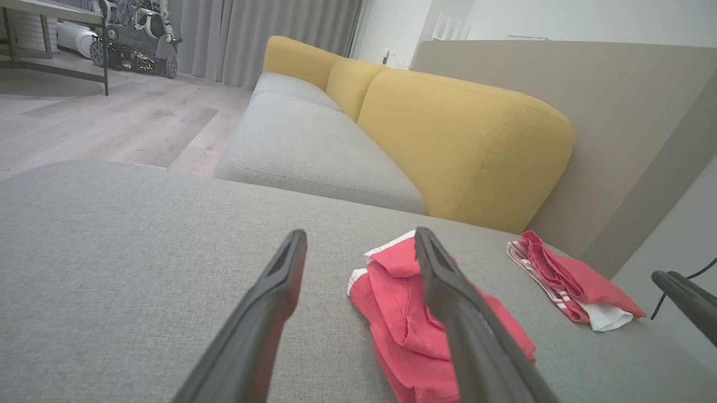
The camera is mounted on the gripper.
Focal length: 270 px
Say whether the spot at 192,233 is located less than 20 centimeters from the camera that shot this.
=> no
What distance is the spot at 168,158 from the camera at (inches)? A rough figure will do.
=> Looking through the camera, the spot at 168,158 is about 48 inches away.
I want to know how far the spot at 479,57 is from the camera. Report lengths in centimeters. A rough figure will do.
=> In this image, the depth of the spot at 479,57 is roughly 121 centimeters.
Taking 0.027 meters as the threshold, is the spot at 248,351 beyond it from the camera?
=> yes
